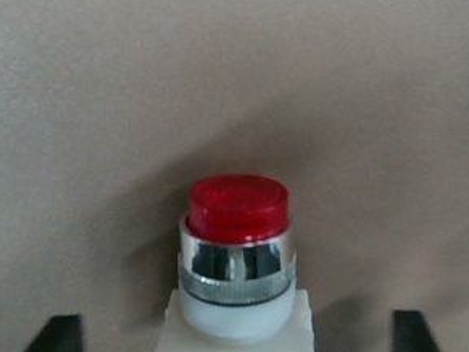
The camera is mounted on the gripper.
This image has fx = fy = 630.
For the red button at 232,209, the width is 2.2 cm.
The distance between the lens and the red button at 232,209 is 13.8 cm.
